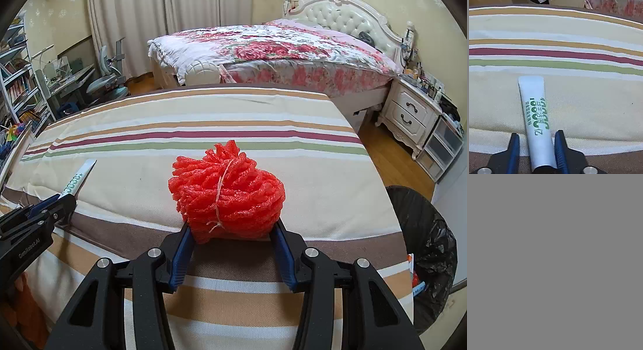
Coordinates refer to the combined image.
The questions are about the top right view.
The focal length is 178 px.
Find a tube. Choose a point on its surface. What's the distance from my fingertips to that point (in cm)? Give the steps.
Where the fingertips would meet: pixel (536, 141), depth ≈ 13.1 cm
Tube: pixel (538, 123), depth ≈ 12.7 cm
Forward = object depth - fingertip depth = 12.7 - 13.1 = -0.4 cm
Right of the fingertips ≈ 0.1 cm
Down from the fingertips ≈ -1.4 cm
Distance = sqrt(forward^2 + right^2 + down^2) = sqrt((-0.4)^2 + 0.1^2 + (-1.4)^2) = 1.5 cm
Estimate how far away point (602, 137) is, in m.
0.134
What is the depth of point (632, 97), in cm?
16.4
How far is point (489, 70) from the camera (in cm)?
17.5
